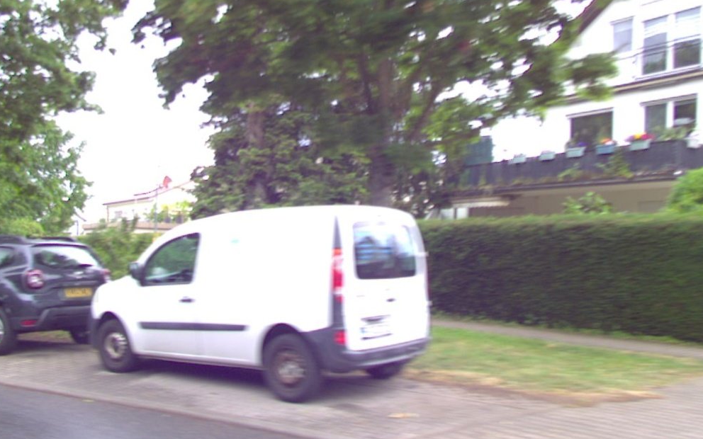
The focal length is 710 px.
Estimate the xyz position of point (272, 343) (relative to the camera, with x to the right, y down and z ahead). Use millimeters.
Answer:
(-778, 1175, 6815)

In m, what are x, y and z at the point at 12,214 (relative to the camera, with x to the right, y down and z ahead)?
(-13.03, -0.21, 25.98)

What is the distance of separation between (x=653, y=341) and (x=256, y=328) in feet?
22.6

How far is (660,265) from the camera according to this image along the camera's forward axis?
11629mm

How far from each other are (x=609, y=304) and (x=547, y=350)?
295 cm

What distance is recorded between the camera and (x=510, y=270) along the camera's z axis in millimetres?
13676

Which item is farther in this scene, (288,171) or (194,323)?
(288,171)

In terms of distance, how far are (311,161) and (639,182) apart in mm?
9887

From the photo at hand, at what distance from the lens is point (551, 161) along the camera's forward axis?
75.6 feet

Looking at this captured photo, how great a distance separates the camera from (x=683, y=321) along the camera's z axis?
11.4 meters

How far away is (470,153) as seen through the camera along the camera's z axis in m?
10.2

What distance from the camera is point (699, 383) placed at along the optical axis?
7417 mm

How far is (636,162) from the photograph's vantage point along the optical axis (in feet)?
68.4

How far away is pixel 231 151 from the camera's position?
2562 cm

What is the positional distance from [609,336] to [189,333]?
6.99 meters

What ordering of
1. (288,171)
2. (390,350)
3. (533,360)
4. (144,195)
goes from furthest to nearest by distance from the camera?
(144,195)
(288,171)
(533,360)
(390,350)

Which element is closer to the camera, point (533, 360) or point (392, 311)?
point (392, 311)

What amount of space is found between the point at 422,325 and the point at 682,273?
5.95 metres

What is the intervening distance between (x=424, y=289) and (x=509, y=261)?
21.8 ft

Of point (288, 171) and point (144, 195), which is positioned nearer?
point (288, 171)

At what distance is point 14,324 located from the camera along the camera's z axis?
911 centimetres

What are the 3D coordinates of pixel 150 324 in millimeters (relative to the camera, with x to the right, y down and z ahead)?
(-2208, 1117, 7532)

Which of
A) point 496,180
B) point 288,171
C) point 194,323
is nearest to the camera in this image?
point 194,323
